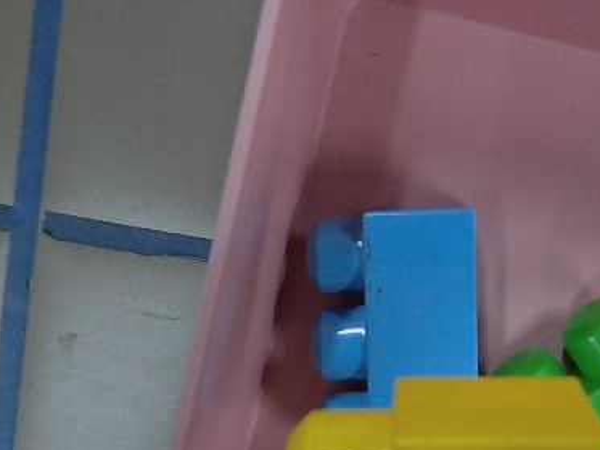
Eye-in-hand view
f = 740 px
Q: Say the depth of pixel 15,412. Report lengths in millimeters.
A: About 309 mm
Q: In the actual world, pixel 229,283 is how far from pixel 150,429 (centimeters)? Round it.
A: About 13 cm
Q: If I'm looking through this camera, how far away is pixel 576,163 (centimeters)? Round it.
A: About 27 cm
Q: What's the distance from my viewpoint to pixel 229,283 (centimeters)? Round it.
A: About 20 cm
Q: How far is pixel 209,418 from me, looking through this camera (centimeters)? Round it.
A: About 22 cm
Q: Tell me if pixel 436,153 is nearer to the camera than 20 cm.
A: No
